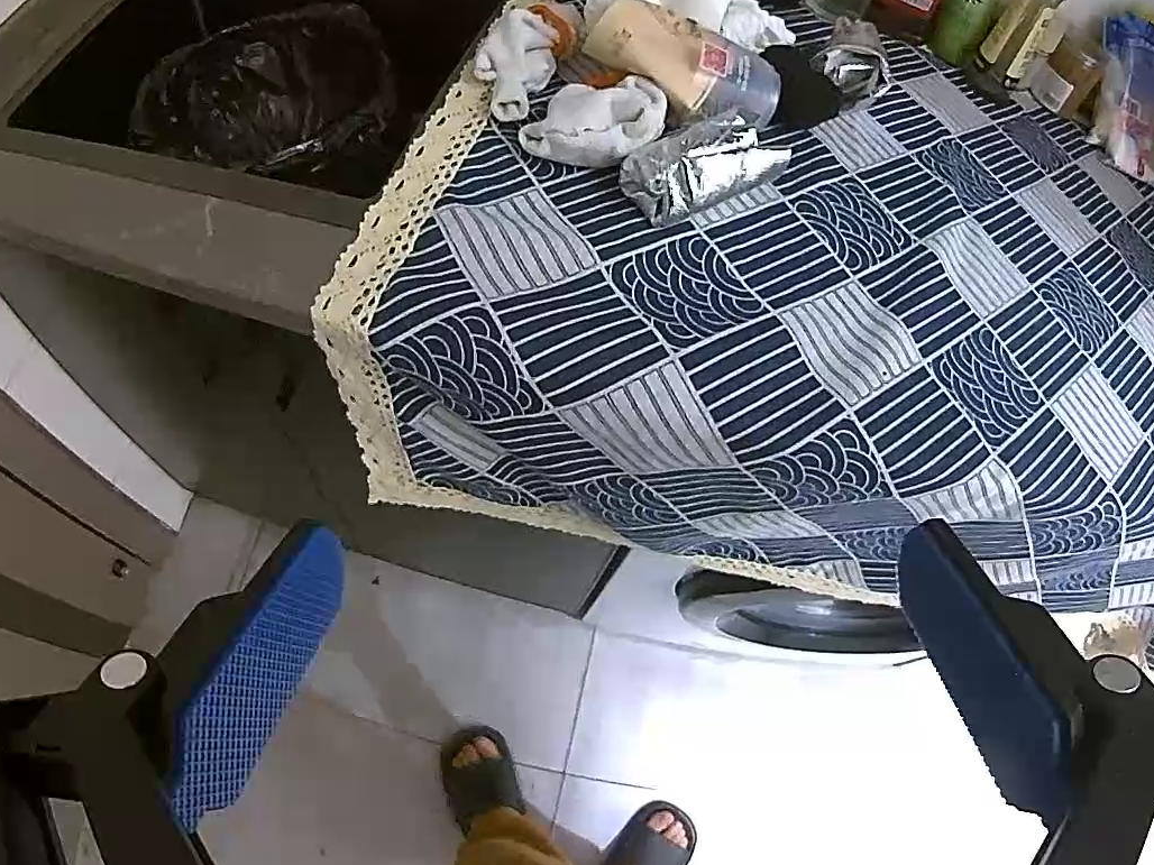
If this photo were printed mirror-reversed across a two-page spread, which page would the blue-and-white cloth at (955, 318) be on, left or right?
left
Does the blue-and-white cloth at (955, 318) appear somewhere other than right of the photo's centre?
no
